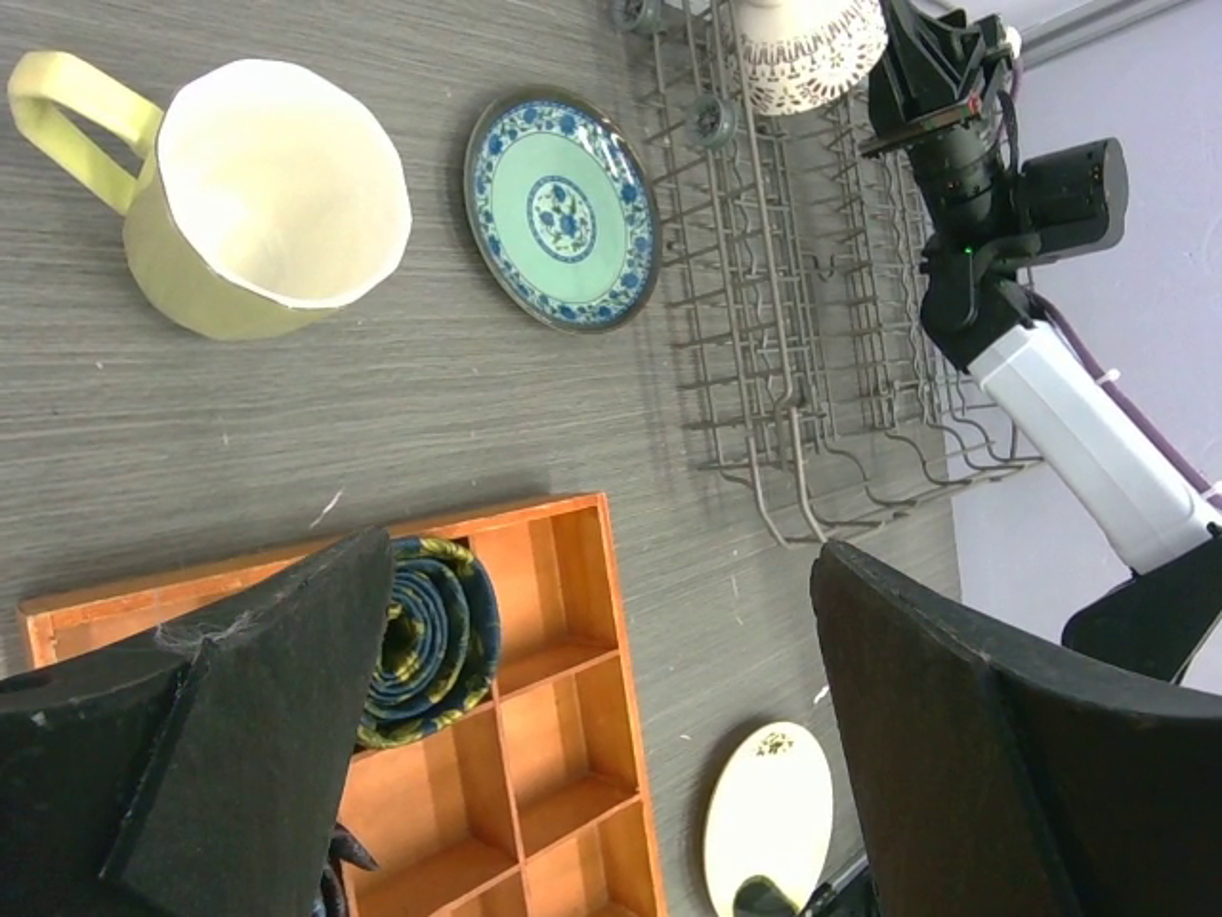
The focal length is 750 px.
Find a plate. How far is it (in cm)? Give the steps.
Location: (562, 211)
Endpoints: (511, 96), (612, 327)
Size in the image = sqrt((612 - 511)**2 + (327 - 96)**2) = 252 px
Actual size ~ 14.7 cm
Distance from the camera = focal length * actual size / size in the image = 750 * 14.7 / 252 = 43.8 cm
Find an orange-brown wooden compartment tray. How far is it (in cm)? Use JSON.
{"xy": [569, 822], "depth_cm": 40.0}
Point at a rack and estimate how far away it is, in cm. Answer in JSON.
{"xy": [837, 415], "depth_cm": 66.5}
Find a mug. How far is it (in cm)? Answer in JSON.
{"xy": [264, 211], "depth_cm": 31.7}
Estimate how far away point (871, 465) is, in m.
0.698
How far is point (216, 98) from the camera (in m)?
0.236
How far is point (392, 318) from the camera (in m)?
0.391
